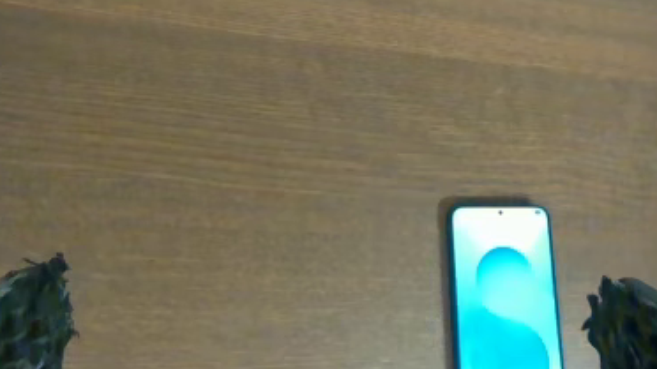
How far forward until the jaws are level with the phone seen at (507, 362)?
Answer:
18.8 cm.
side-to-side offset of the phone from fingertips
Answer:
10.8 cm right.
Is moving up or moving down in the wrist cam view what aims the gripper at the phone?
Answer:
Down.
